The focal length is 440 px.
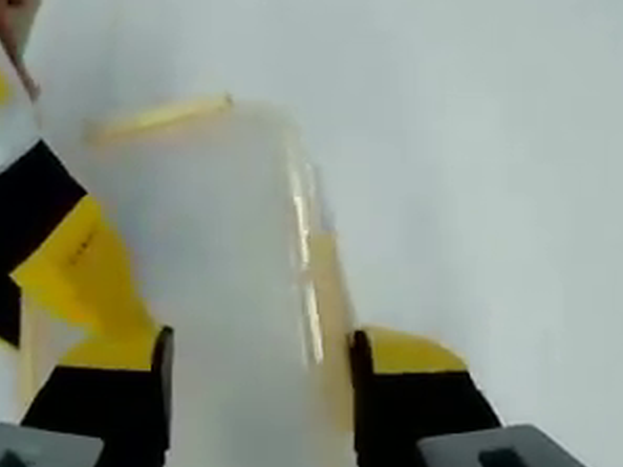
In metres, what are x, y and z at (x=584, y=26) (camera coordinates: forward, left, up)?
(0.217, -0.176, 0.115)

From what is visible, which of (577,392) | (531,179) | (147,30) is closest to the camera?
(577,392)

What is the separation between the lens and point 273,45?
24.8 centimetres

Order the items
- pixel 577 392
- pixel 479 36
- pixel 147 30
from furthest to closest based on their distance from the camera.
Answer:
pixel 147 30
pixel 479 36
pixel 577 392

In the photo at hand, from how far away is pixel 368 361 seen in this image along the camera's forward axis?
3.96 inches

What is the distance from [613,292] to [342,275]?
132 mm

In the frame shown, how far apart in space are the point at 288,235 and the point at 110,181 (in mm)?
112

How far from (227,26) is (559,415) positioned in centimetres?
29.0

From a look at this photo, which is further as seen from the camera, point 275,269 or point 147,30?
point 147,30

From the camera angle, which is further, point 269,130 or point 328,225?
point 269,130

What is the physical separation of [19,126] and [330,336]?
5.95 inches

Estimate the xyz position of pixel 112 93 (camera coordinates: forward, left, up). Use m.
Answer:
(0.260, 0.130, 0.089)

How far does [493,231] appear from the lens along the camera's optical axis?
0.195m

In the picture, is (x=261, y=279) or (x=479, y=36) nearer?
(x=261, y=279)

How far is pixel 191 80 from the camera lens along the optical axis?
251 millimetres

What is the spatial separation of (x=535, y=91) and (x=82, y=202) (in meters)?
0.222

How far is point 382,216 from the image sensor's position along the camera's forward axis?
20.6 centimetres

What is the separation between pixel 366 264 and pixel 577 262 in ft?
0.335

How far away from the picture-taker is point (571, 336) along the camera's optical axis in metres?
0.174

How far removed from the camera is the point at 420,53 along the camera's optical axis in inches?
9.06

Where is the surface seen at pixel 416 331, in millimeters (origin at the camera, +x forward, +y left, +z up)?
(189, -46, -44)

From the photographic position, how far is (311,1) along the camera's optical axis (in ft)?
0.838

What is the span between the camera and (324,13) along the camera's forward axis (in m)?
0.250
